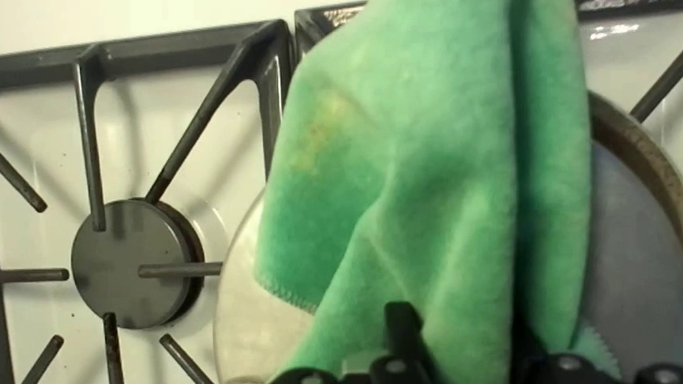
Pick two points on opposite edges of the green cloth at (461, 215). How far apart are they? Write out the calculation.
Physical size ≈ 9.4 cm
Edge pixels: (265, 199), (587, 226)
Size in pixels = √((587 − 265)² + (226 − 199)²) = 323 px
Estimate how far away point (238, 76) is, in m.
0.308
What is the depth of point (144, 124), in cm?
36.6
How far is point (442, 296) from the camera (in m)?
0.142
